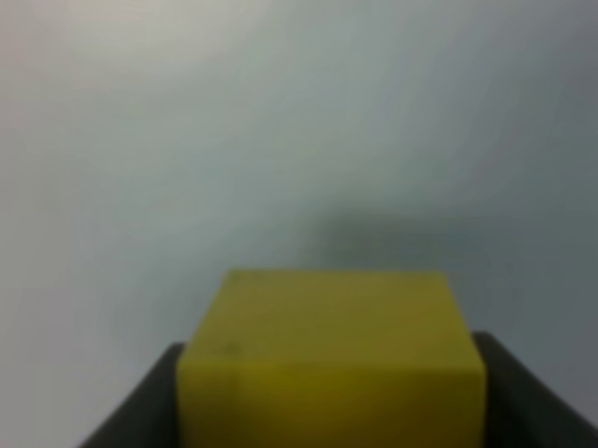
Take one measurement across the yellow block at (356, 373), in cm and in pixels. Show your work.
Physical size ≈ 4.3 cm
Opposite edges: (178, 373), (484, 373)
Size in the image = 484 − 178 = 306 px
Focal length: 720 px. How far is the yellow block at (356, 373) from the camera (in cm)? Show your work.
Distance = focal length × physical size / size in the image = 720 × 4.3 / 306 = 10.1 cm
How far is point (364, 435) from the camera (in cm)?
10.3
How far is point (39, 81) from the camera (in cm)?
17.8
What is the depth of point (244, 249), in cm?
18.5
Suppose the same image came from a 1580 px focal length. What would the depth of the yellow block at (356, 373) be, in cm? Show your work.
Distance = focal length × physical size / size in the image = 1580 × 4.3 / 306 = 22.2 cm
